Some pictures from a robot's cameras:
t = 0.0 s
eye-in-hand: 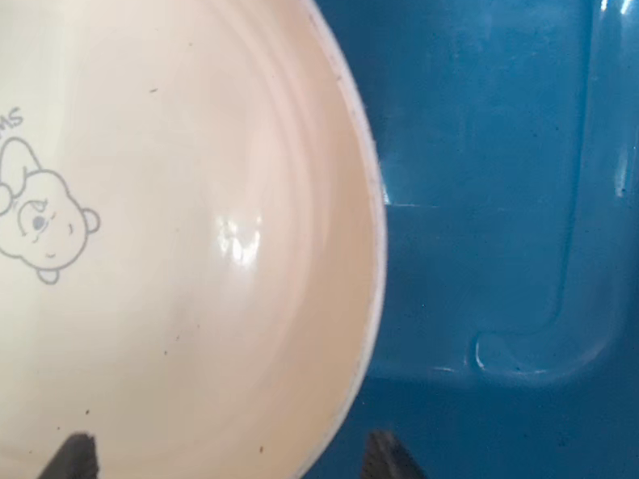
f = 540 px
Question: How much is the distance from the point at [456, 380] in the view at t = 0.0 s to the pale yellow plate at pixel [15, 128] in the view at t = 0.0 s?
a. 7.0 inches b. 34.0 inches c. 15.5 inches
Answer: a.

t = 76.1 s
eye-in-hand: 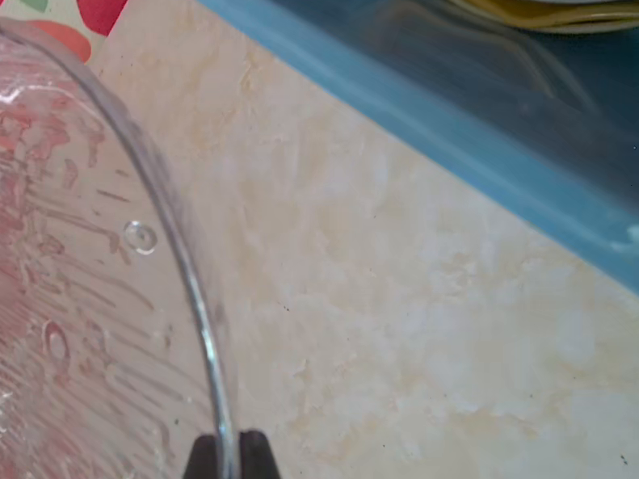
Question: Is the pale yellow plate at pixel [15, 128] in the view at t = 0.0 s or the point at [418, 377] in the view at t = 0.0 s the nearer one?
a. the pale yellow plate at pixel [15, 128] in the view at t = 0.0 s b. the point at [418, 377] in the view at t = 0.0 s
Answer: a.

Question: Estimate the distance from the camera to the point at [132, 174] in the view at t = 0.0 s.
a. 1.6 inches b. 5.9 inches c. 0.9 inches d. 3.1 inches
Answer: b.

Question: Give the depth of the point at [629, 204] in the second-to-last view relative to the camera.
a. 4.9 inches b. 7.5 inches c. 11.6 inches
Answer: b.

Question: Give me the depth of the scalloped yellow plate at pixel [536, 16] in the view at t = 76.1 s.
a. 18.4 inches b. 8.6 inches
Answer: b.

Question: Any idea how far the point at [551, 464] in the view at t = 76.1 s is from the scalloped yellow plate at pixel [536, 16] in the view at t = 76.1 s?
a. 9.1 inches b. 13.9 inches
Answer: a.

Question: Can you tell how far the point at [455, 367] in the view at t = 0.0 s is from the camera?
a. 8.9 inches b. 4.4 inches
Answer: a.

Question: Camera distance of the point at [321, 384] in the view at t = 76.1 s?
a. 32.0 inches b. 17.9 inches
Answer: b.

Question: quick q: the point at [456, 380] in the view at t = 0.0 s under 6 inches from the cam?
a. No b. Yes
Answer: a.

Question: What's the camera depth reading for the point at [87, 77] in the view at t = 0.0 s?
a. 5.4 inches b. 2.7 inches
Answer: a.

